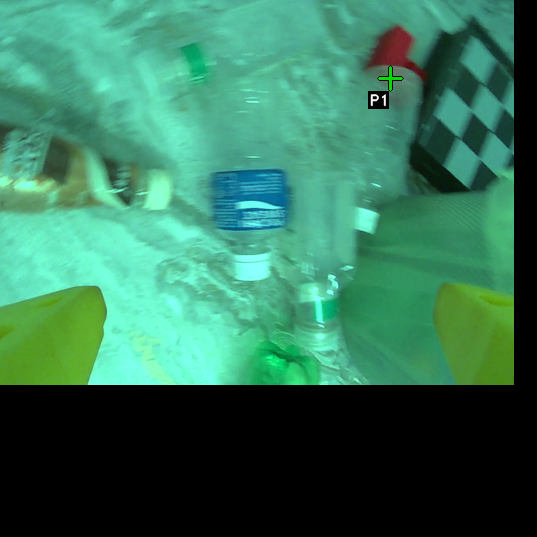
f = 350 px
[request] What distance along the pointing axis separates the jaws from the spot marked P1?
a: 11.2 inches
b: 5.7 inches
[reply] a
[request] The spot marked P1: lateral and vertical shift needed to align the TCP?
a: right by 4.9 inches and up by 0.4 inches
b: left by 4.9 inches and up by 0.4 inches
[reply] a
